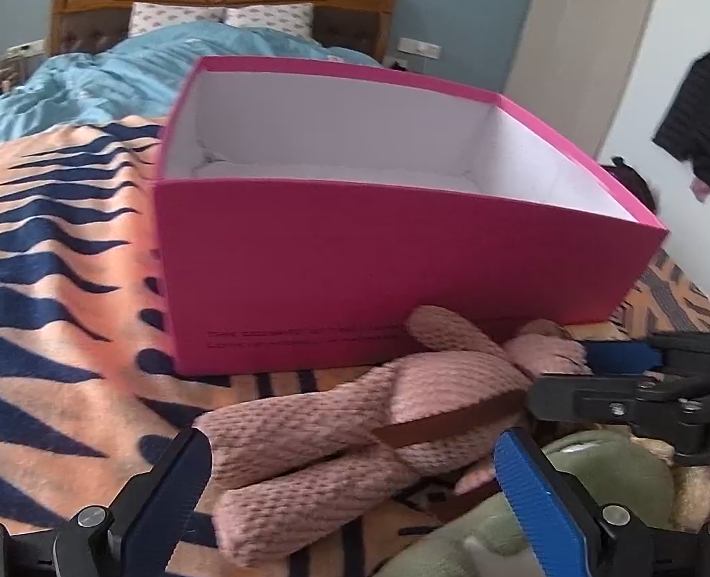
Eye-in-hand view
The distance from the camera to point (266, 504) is 0.129 m.
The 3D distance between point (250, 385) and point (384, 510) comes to 0.086 m.
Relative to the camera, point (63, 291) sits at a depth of 0.194 m.
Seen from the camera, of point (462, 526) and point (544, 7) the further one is point (544, 7).
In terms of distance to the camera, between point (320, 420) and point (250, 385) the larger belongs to point (250, 385).
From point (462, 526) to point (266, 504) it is 0.070 m.
